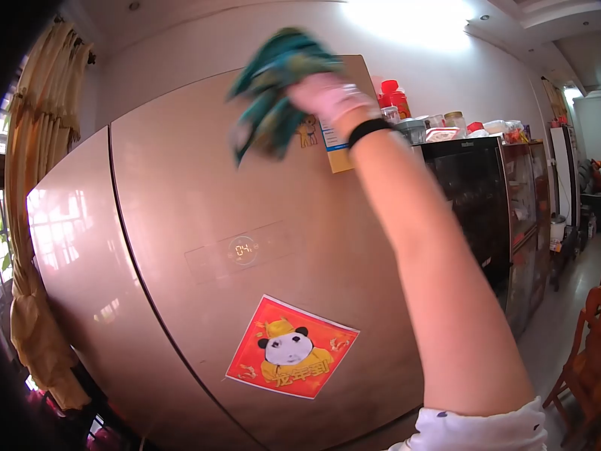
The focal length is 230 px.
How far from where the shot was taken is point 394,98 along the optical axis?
0.917 meters

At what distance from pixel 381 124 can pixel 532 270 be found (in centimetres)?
162.0

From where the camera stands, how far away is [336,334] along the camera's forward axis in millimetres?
408

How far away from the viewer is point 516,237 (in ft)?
2.660

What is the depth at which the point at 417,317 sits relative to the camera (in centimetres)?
18.2

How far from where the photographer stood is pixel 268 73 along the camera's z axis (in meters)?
0.296

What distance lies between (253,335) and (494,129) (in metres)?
1.468

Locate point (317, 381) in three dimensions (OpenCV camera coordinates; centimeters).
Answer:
(2.6, 33.2, 41.3)

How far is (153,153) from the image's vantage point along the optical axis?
1.191m

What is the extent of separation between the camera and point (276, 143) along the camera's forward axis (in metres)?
0.338

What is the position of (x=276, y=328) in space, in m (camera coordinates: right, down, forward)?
(-0.047, 0.182, 0.382)

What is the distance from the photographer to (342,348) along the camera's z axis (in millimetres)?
414

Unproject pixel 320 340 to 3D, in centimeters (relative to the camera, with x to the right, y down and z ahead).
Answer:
(3.3, 21.9, 40.2)

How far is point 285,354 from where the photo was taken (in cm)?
39.4

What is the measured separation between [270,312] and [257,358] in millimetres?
106

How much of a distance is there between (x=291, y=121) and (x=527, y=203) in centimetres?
139.1
